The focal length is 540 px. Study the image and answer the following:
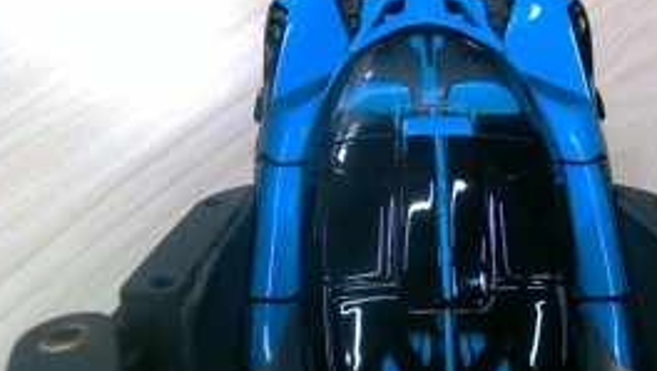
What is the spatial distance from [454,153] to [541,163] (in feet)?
0.047

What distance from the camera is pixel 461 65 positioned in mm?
89

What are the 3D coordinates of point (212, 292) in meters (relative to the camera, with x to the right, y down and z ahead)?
(-0.015, 0.014, 0.071)

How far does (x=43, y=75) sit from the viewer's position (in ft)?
0.786

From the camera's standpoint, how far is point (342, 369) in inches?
2.75

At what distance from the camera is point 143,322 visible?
65 mm

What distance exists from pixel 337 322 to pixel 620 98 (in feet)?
0.661

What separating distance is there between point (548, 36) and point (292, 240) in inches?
2.26

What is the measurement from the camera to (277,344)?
0.076m

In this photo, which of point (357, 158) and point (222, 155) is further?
point (222, 155)

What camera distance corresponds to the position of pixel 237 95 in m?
0.230

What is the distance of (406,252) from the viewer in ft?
0.239

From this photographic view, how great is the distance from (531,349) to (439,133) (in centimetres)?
3.3

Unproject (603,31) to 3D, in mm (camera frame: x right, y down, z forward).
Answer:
(128, -72, 240)

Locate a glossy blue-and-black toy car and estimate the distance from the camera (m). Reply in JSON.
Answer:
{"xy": [436, 200], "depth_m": 0.075}

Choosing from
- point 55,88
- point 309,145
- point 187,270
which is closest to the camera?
point 187,270

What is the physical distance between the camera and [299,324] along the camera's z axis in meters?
0.076

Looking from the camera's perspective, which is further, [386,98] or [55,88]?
[55,88]
